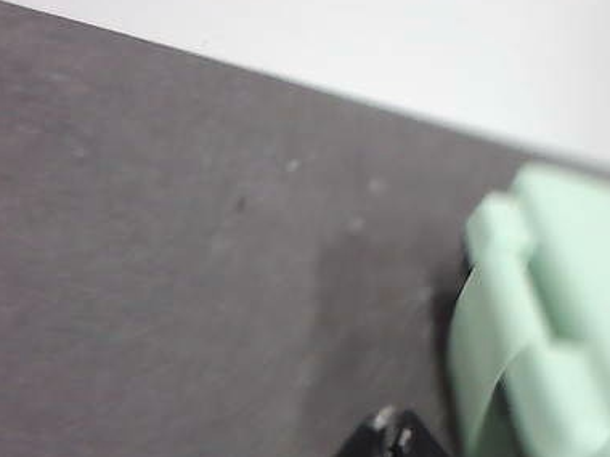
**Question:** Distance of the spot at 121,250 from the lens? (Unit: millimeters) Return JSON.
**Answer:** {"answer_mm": 396}

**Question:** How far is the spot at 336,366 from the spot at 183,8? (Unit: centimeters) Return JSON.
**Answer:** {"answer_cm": 44.8}

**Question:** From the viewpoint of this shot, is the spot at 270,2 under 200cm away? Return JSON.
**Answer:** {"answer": true}

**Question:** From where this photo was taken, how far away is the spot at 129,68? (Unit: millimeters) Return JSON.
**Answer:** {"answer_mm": 635}

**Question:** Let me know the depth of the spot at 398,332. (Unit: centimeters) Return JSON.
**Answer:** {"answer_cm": 38.8}

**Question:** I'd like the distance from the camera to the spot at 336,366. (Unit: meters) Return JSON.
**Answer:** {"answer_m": 0.351}

